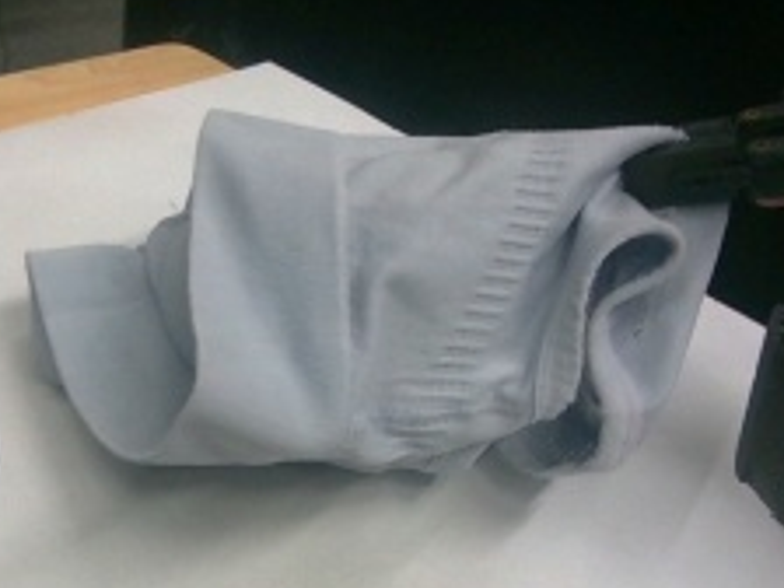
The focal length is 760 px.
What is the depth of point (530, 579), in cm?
28.8
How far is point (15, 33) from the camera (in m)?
2.02
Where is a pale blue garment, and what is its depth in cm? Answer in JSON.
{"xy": [411, 302], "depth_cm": 25.1}
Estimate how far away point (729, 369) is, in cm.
42.8
